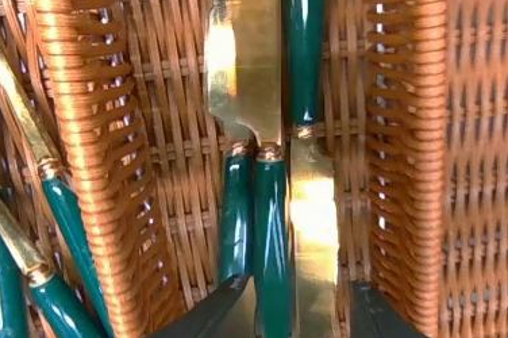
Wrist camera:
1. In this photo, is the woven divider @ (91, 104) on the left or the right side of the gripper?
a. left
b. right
a
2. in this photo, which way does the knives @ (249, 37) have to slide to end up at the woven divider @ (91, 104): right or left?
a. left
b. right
a
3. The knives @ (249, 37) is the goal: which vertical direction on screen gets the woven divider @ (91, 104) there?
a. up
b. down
a
